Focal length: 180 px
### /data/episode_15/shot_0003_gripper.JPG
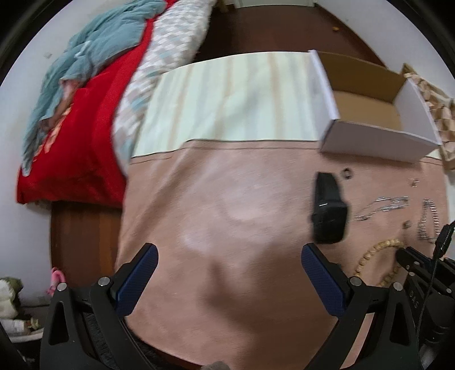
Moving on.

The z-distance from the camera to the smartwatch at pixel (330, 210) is 0.131 m.
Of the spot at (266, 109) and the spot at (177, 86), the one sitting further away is the spot at (177, 86).
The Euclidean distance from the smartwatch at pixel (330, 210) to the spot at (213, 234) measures 0.129 m.
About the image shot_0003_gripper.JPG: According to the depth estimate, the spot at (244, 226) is 0.193 m from the camera.
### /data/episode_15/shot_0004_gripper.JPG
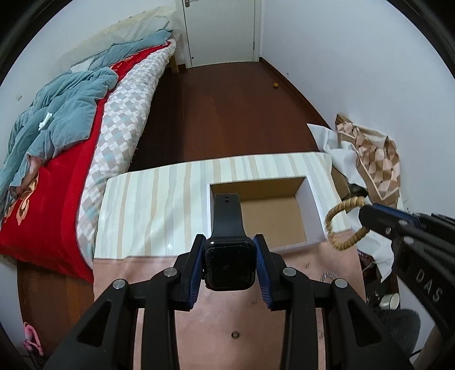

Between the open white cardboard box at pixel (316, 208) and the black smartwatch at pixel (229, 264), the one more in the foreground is the black smartwatch.
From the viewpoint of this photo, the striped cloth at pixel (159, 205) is 0.348 m away.
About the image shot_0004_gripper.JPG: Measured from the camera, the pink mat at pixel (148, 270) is 0.279 m away.
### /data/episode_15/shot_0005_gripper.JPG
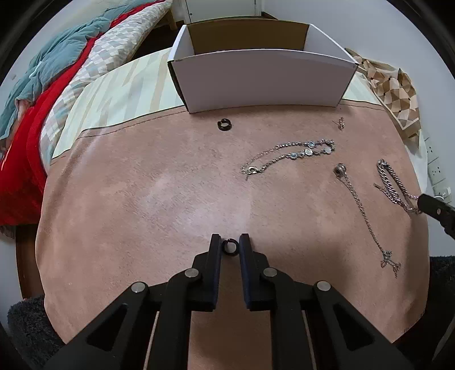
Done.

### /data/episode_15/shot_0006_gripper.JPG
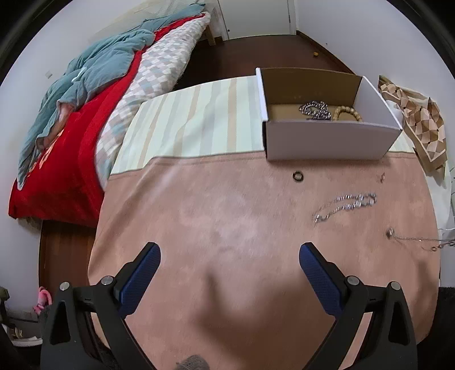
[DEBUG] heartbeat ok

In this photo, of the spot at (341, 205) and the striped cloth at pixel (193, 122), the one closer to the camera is the spot at (341, 205).
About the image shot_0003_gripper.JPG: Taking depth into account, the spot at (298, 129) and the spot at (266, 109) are 0.053 m apart.
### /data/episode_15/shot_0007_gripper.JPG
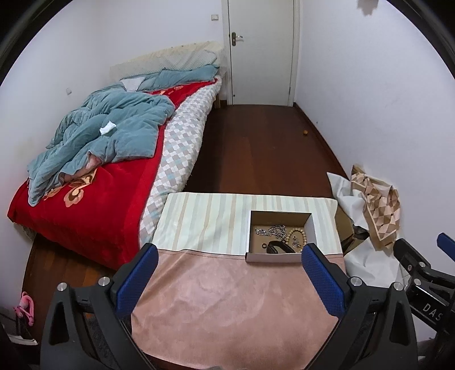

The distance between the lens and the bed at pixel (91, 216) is 0.468 m.
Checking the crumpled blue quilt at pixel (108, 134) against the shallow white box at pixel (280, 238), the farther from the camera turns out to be the crumpled blue quilt.
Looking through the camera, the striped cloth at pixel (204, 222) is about 0.520 m away.
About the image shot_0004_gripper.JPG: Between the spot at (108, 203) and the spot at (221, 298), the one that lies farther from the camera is the spot at (108, 203).
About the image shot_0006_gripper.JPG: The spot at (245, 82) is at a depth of 0.296 m.
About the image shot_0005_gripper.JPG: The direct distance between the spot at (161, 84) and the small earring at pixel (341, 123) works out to 0.242 m.
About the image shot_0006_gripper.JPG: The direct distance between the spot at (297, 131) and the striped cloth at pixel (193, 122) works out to 0.170 m.
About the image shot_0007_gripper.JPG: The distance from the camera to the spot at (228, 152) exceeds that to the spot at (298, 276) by 1.080 m.
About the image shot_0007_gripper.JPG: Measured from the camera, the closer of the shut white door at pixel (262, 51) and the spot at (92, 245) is the spot at (92, 245).
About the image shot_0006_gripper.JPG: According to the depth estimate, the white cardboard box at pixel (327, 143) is 0.170 m from the camera.
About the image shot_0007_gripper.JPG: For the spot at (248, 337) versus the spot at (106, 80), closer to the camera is the spot at (248, 337).
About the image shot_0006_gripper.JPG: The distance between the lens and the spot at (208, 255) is 0.184 m.
